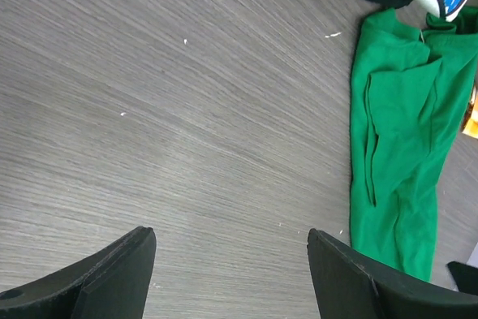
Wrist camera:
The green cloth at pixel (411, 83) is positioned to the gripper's right.
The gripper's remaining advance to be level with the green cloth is 10.2 inches.
